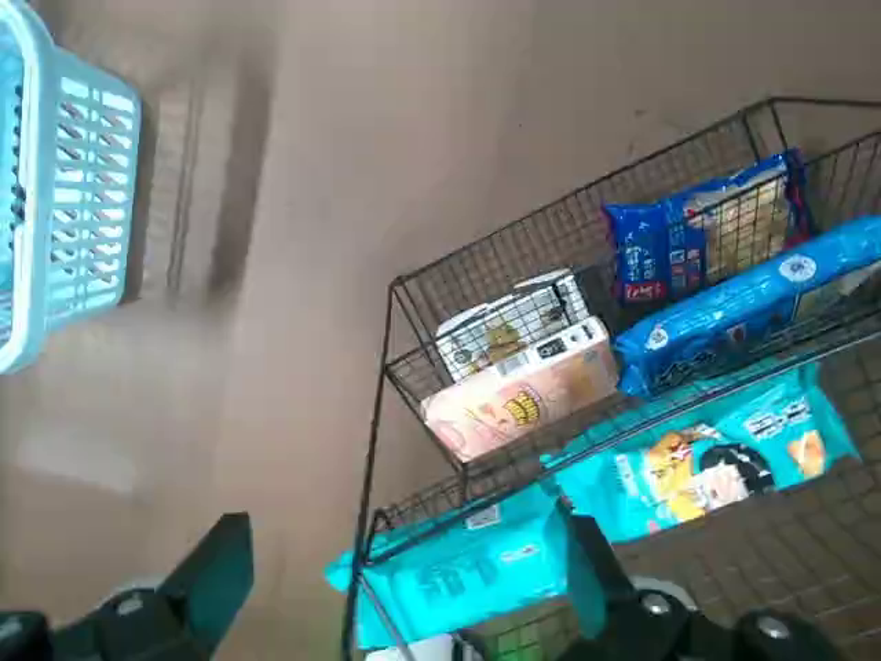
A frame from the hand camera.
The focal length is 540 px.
[request] you're the gripper. is the teal chip bag at (768,437) less than 10 in from your fingertips?
a: No
b: Yes
[reply] b
